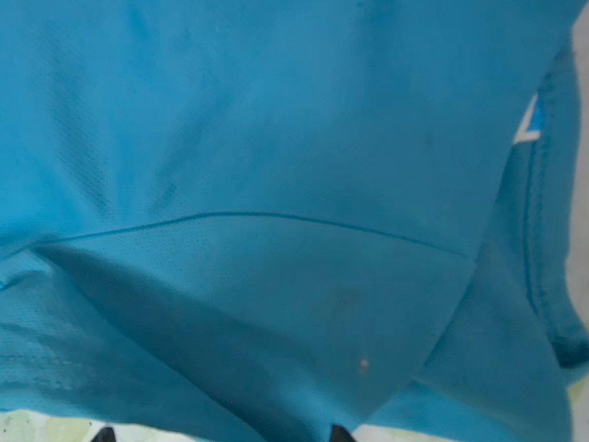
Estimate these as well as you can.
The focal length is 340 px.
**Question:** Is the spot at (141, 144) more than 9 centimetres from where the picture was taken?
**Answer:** yes

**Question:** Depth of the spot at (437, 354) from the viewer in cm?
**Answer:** 12.0 centimetres

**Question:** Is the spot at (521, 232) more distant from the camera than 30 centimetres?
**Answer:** no

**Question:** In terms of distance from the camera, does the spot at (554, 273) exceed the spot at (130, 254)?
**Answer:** yes

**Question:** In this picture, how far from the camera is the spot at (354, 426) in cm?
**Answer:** 11.5 centimetres

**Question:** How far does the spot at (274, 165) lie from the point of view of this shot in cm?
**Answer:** 11.8 centimetres

